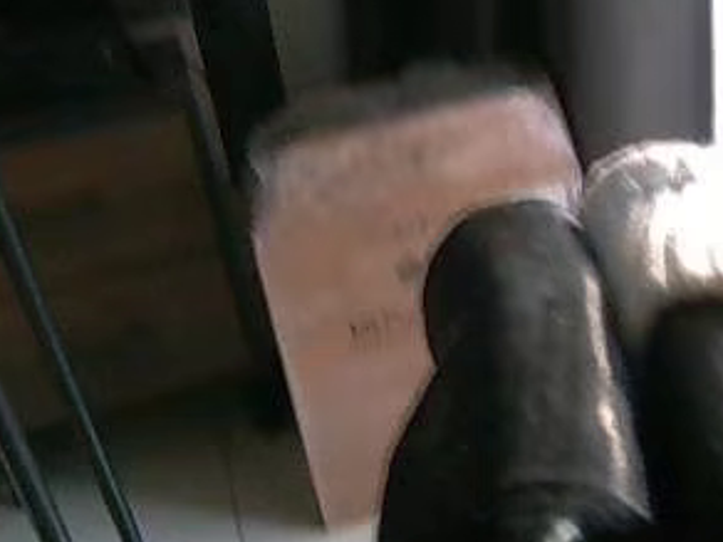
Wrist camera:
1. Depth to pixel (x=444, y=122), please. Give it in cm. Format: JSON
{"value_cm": 100.5}
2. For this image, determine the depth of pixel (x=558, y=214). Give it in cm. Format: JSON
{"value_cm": 7.7}
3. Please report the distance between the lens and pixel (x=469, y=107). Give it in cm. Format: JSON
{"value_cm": 101.5}
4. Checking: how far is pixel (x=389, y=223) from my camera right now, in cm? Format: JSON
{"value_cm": 103.5}
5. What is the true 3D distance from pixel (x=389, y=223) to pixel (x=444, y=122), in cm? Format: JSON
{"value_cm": 11.8}
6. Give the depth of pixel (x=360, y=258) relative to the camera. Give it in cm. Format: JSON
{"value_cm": 104.7}
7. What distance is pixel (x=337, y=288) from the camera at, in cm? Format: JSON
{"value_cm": 106.0}
